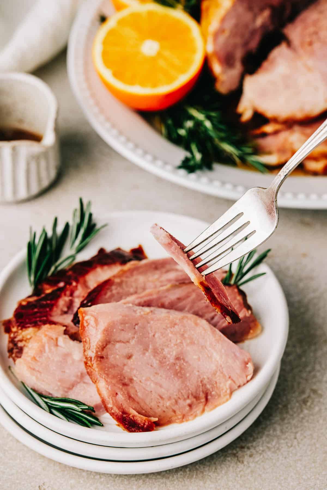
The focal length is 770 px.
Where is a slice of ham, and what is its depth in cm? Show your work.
Pixel: (158, 363)
Opposite edges: (83, 346), (244, 384)
Apparent span = sqrt((244 - 83)**2 + (384 - 346)**2) = 165 px
True span ~ 9.0 cm
Distance = focal length * true span / apparent span = 770 * 9.0 / 165 = 42.0 cm
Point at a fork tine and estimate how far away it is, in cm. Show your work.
Pixel: (220, 242)
Opposite edges: (190, 259), (249, 221)
Apparent span = sqrt((249 - 190)**2 + (259 - 221)**2) = 70 px
True span ~ 3.8 cm
Distance = focal length * true span / apparent span = 770 * 3.8 / 70 = 41.8 cm
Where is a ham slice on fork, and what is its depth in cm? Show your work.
Pixel: (197, 278)
Opposite edges: (153, 224), (239, 320)
Apparent span = sqrt((239 - 153)**2 + (320 - 224)**2) = 129 px
True span ~ 6.8 cm
Distance = focal length * true span / apparent span = 770 * 6.8 / 129 = 40.6 cm
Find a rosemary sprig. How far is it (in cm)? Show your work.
Pixel: (207, 131)
Opposite edges: (178, 103), (263, 172)
Apparent span = sqrt((263 - 178)**2 + (172 - 103)**2) = 109 px
True span ~ 8.2 cm
Distance = focal length * true span / apparent span = 770 * 8.2 / 109 = 57.9 cm
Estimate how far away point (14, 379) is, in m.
0.43
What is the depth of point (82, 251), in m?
0.50
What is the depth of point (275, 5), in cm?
58.9
